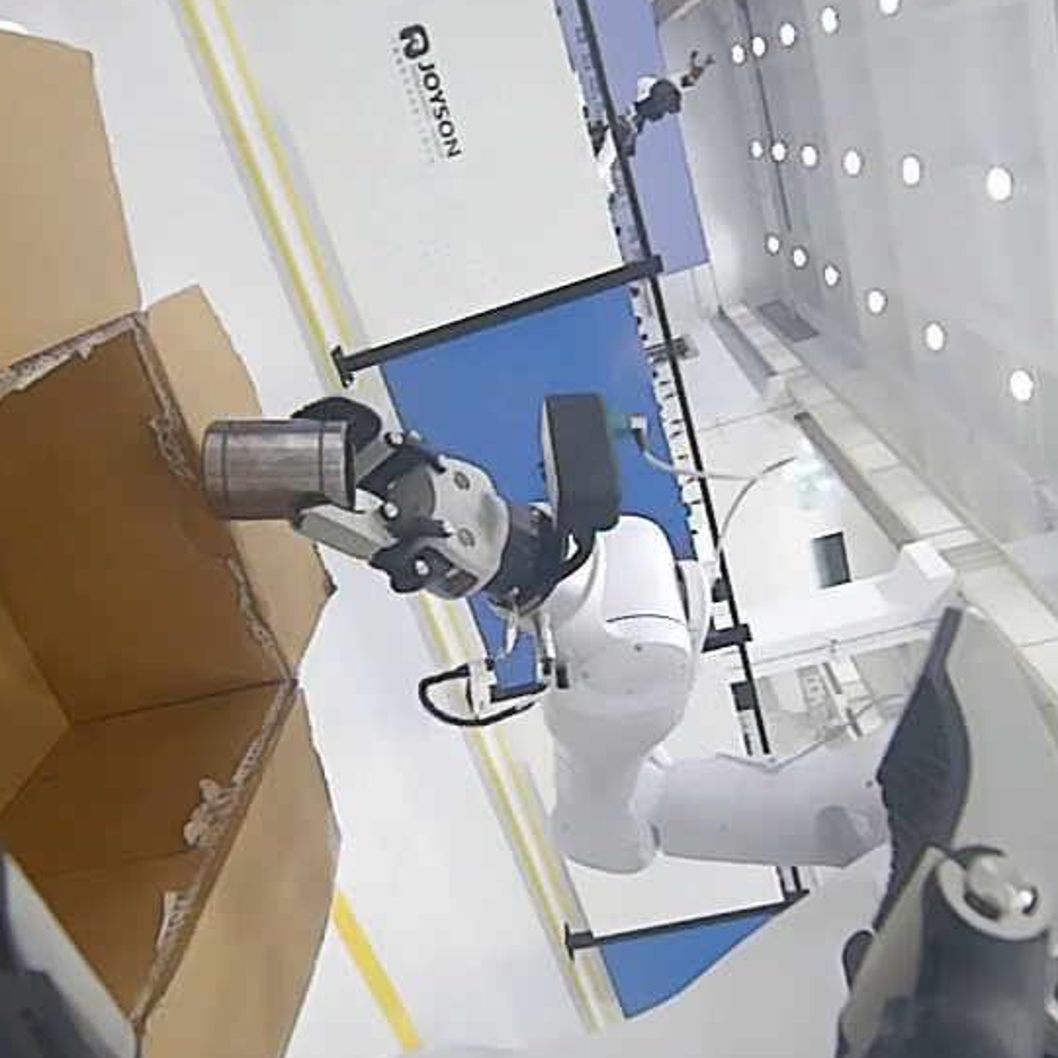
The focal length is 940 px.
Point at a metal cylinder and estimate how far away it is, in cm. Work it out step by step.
Location: (261, 464)
Endpoints: (277, 421), (277, 519)
Size in the image = 519 - 421 = 98 px
True size ≈ 4.9 cm
Distance from the camera = focal length × true size / size in the image = 940 × 4.9 / 98 = 47.0 cm
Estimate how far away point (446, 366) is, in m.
3.24
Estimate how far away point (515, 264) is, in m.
3.04
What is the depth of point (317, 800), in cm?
56.9
